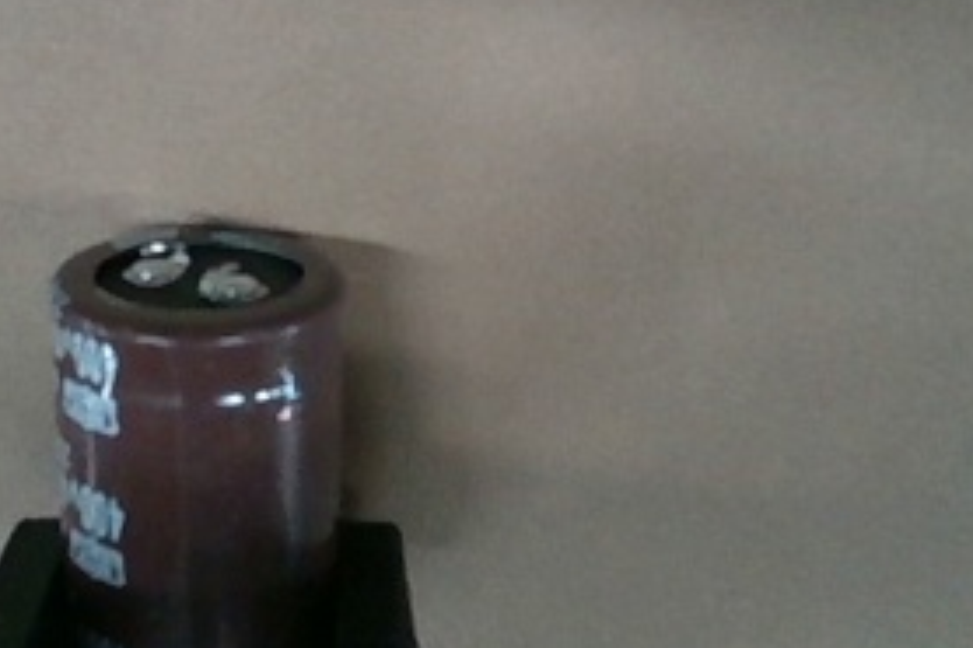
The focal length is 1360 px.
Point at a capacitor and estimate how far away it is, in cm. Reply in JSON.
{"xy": [194, 327], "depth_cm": 12.9}
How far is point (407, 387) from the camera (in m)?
0.154
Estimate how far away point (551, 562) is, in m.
0.159
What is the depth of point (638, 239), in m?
0.142
